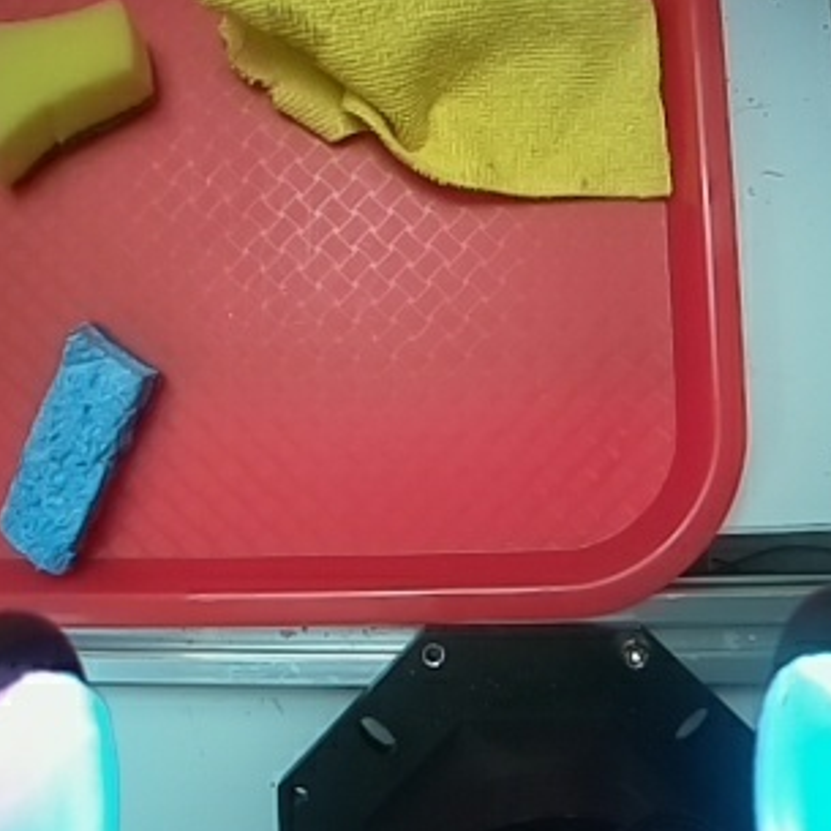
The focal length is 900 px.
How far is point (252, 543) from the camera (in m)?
0.283
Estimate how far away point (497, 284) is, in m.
0.285
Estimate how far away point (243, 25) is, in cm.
26.7
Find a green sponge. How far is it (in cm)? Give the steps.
Position in the image: (55, 85)
Opposite edges: (21, 23), (80, 133)
Size in the image = sqrt((80 - 21)**2 + (133 - 23)**2) = 125 px
Physical size ~ 3.6 cm
Distance from the camera = focal length * physical size / size in the image = 900 * 3.6 / 125 = 25.9 cm
